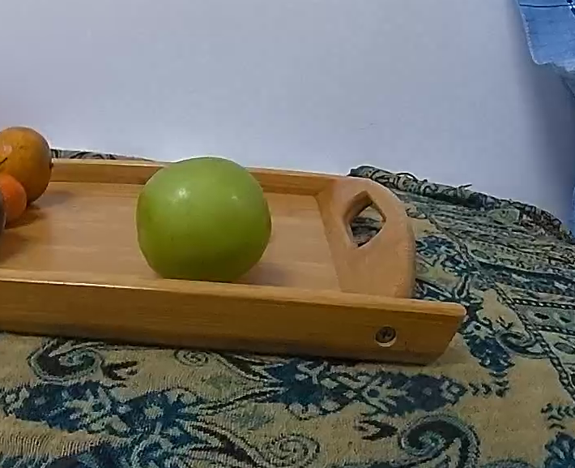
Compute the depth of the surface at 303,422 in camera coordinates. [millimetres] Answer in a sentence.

Looking through the camera, the surface at 303,422 is about 202 mm away.

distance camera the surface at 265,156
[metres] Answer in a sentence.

Along the camera's viewing axis, the surface at 265,156 is 0.789 m out.

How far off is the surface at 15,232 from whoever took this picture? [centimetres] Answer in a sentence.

Along the camera's viewing axis, the surface at 15,232 is 33.3 cm out.

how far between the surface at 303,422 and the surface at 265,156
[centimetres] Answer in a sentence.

The straight-line distance between the surface at 303,422 and the surface at 265,156 is 61.1 cm.

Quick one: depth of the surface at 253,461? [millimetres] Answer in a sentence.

From the viewpoint of this photo, the surface at 253,461 is 181 mm away.

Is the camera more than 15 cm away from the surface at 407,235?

Yes.

